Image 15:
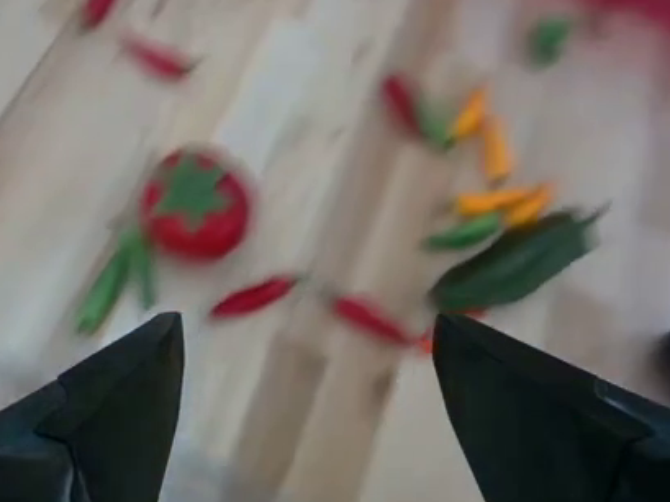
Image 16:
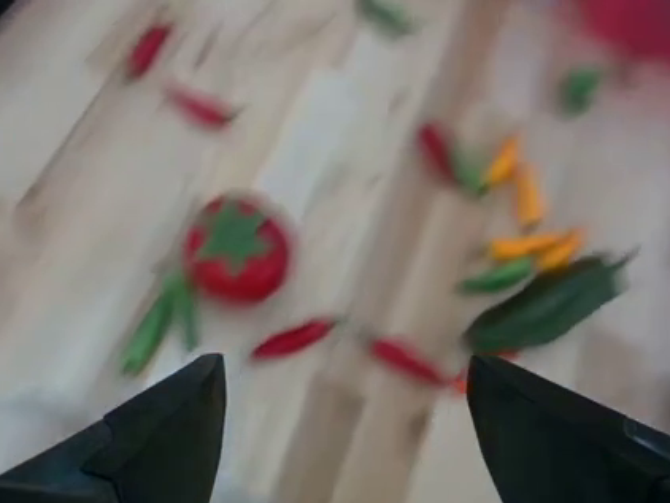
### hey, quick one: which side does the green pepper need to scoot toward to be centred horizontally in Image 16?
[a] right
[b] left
a

